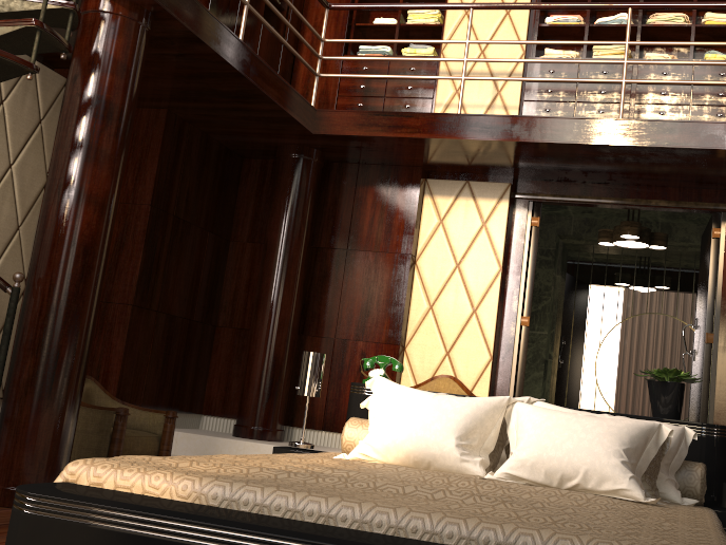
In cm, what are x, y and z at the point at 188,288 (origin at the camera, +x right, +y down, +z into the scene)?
(-114, 10, 622)

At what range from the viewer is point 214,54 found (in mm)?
4731

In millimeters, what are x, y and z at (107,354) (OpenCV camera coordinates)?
(-1498, 477, 5633)

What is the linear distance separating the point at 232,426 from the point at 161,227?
58.9 inches

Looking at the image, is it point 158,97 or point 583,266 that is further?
point 583,266

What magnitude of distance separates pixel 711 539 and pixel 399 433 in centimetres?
126

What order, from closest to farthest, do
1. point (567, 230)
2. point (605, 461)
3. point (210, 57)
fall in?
point (605, 461) → point (210, 57) → point (567, 230)

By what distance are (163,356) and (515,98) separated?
288 centimetres

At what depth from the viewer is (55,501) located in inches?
73.3

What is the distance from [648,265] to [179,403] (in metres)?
3.96

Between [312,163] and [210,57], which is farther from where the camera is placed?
[312,163]

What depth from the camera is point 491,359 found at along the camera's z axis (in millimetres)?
6058

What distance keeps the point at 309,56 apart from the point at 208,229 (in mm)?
1556

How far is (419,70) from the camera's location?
663 centimetres

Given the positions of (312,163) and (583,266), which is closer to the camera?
(312,163)

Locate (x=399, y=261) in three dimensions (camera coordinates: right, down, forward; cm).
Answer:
(25, -7, 626)

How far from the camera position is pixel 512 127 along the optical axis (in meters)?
5.50

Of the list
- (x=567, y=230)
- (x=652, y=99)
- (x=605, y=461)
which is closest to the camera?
(x=605, y=461)

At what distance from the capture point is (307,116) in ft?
19.1

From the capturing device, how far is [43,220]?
4.09 metres

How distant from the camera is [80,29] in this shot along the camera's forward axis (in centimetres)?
422

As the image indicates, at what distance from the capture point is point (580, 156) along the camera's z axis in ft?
18.4

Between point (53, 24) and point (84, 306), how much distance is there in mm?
1189
